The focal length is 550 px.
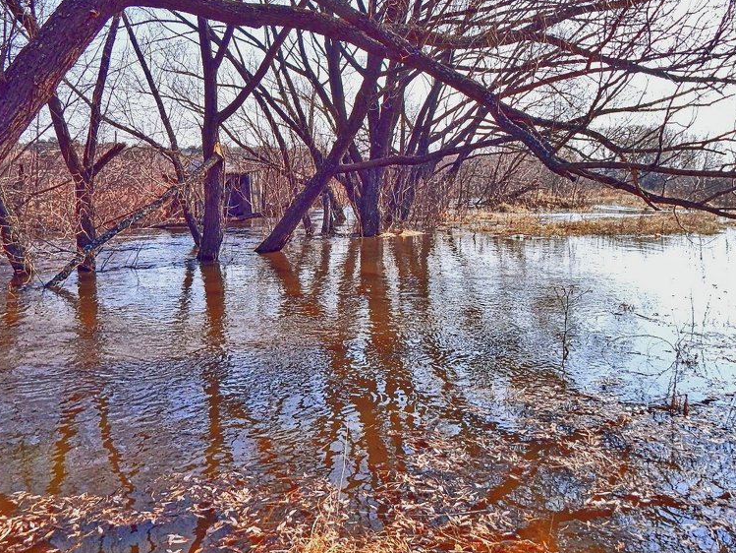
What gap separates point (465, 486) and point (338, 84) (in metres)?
12.9

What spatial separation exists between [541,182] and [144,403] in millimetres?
30872

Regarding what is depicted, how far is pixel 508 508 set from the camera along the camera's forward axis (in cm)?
312

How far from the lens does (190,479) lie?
10.8ft

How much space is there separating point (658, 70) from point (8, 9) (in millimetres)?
9382

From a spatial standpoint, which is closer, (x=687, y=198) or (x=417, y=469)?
(x=417, y=469)

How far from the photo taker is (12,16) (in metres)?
8.07

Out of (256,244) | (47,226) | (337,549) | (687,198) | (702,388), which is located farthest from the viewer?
(256,244)

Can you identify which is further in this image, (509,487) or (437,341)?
(437,341)

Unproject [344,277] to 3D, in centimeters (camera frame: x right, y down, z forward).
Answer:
(-46, 2, 1036)

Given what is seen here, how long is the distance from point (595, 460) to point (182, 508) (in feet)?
8.35

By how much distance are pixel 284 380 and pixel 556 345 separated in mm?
3078

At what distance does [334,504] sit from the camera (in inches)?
121

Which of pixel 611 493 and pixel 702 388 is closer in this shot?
pixel 611 493

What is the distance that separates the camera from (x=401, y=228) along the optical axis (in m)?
19.0

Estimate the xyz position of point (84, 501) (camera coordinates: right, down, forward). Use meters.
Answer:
(-1.55, 1.23, 3.02)

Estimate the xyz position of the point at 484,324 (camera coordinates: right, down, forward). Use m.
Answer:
(1.47, 0.59, 7.14)

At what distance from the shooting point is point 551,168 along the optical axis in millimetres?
5836

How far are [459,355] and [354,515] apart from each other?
121 inches

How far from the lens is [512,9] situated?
26.4 feet

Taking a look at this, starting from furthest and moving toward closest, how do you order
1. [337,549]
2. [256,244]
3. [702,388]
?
[256,244] > [702,388] > [337,549]

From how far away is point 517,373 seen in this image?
534 centimetres

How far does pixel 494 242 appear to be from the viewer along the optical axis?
1632 cm
